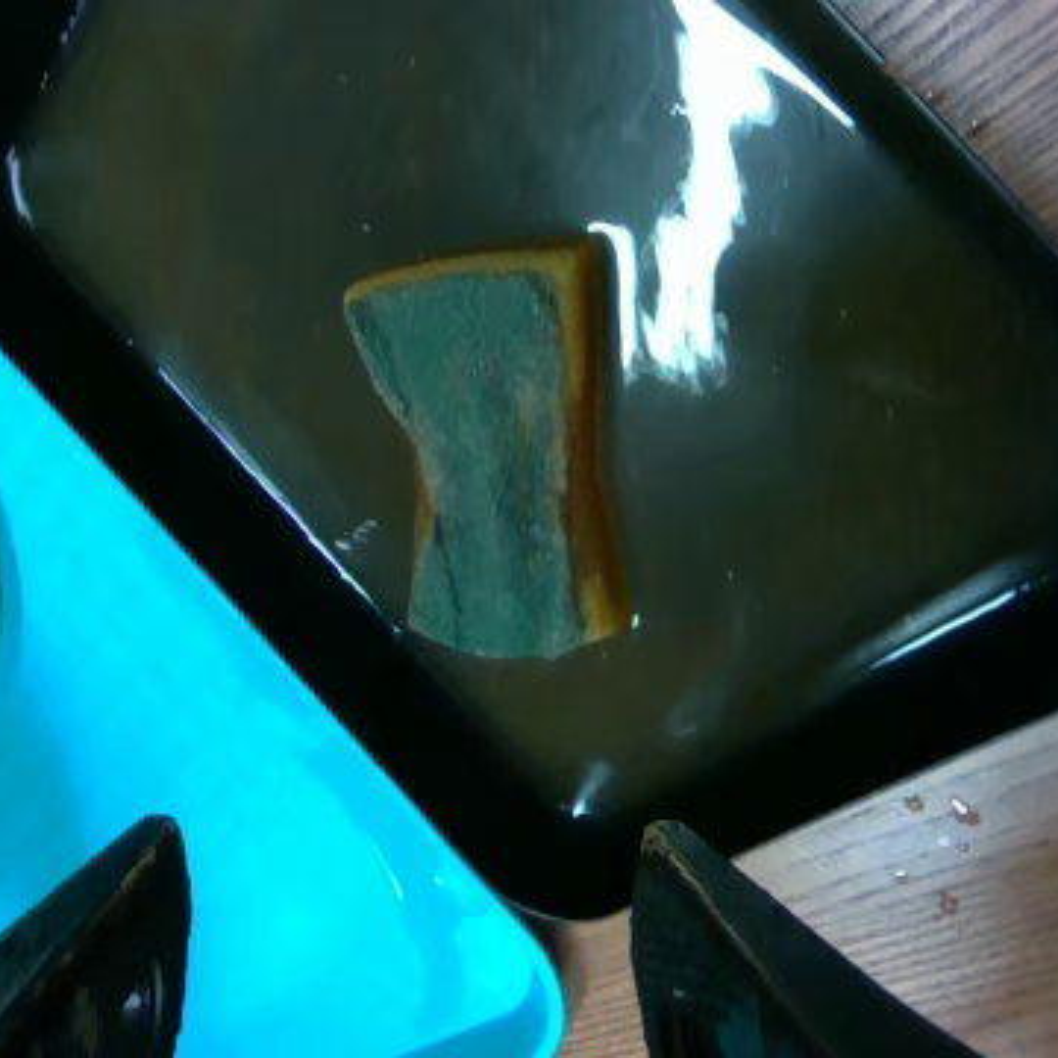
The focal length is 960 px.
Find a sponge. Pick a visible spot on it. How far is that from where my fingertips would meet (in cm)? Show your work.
Where the fingertips would meet: at (403, 875), depth ≈ 9.5 cm
Sponge: at (477, 324), depth ≈ 20.9 cm
Ahead = object depth − fingertip depth = 20.9 − 9.5 = 11.4 cm
Right of the fingertips ≈ 1.6 cm
Down from the fingertips ≈ -7.9 cm
Straight-line distance = √(ahead² + right² + down²) = √(11.4² + 1.6² + (-7.9)²) = 14.0 cm
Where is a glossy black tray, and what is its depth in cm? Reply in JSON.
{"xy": [953, 518], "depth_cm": 20.3}
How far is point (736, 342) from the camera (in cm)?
20.8
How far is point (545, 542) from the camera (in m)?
0.22
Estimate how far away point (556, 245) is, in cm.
21.7
